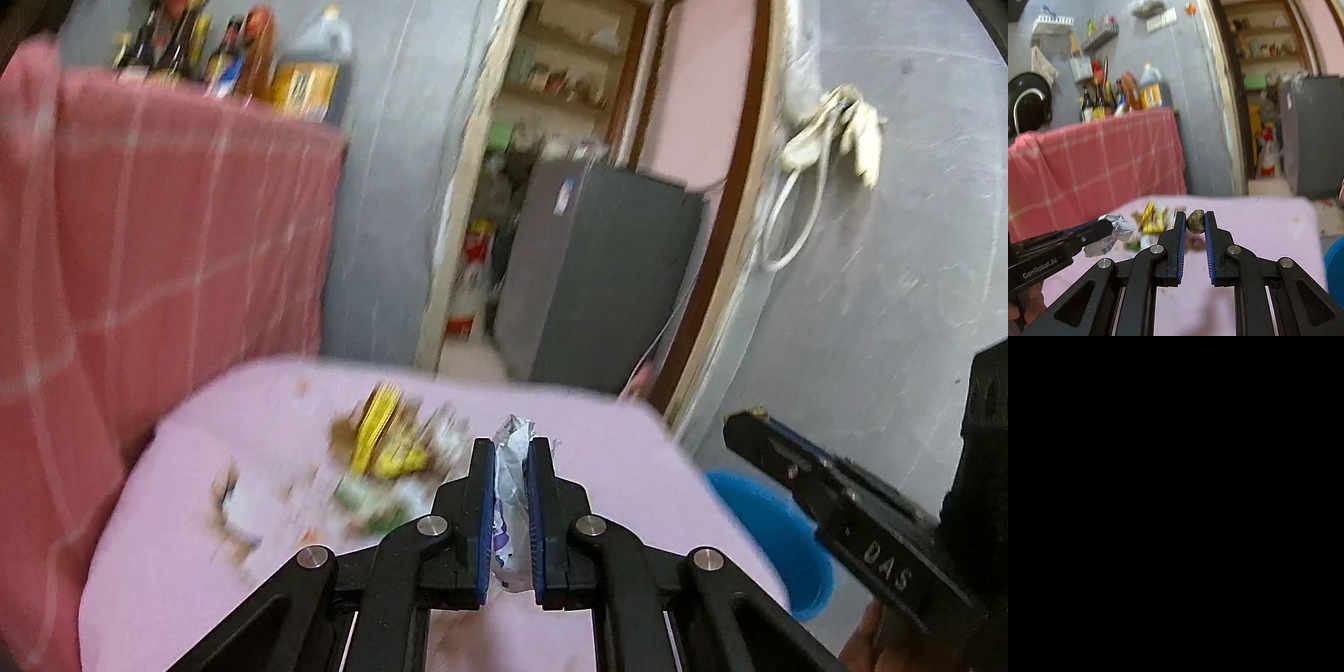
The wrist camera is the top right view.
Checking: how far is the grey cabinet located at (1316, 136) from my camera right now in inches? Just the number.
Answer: 31
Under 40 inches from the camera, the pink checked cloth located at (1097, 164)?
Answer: Yes
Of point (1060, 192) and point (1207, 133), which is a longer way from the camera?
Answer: point (1207, 133)
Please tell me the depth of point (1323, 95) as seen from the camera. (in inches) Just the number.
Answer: 26
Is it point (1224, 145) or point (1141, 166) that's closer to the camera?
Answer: point (1141, 166)
